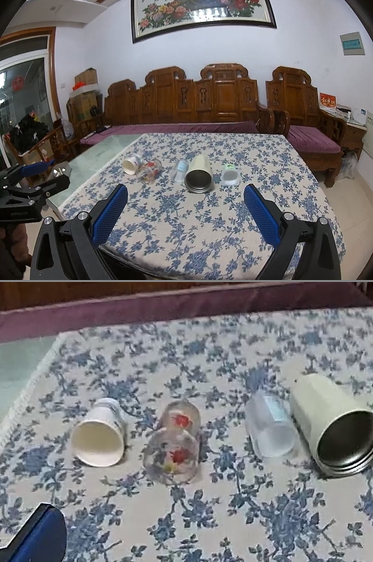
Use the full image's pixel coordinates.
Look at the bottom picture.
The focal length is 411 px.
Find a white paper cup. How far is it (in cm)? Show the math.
Pixel: (97, 440)
Opposite edges: (98, 401), (98, 467)
Span in pixels = 467 - 401 = 66 px
Actual span ≈ 8.8 cm
Depth = focal length × actual span / span in pixels = 411 × 8.8 / 66 = 54.8 cm
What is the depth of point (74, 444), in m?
0.503
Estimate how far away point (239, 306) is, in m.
1.300
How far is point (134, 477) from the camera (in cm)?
49.6
